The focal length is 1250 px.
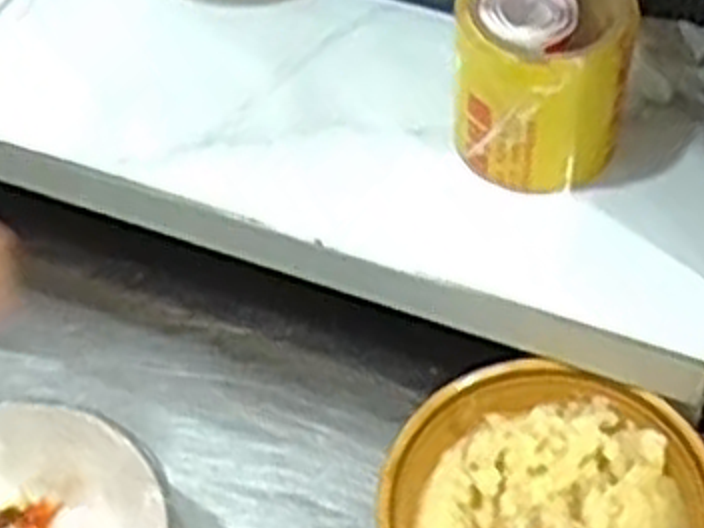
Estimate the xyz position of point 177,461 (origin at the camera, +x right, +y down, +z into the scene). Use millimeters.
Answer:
(-103, 116, 741)

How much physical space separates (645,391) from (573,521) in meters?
0.083

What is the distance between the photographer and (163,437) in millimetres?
753

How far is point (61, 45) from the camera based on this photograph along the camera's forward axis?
0.818 meters

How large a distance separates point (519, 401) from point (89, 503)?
0.246m

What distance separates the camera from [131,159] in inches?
29.62

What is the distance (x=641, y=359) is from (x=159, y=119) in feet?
1.072

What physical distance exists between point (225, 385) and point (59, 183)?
6.24 inches

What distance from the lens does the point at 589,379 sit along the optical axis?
68.0cm

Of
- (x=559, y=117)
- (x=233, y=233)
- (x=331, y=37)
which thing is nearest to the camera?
(x=559, y=117)

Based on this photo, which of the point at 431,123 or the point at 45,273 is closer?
the point at 431,123

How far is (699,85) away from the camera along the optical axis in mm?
709

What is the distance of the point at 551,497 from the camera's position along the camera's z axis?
68.9 cm

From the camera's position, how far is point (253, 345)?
0.799 metres

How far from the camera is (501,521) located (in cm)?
68.7

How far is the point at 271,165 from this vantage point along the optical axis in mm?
751

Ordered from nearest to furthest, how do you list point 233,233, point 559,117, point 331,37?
point 559,117 → point 233,233 → point 331,37

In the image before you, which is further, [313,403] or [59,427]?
[313,403]

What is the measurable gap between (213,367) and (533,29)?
0.295 meters

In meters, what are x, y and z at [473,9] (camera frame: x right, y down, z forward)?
(0.064, -0.135, 0.660)

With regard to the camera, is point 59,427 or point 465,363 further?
point 465,363

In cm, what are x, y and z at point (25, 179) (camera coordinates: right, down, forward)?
(-20.0, -5.2, 77.8)

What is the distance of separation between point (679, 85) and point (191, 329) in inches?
13.33
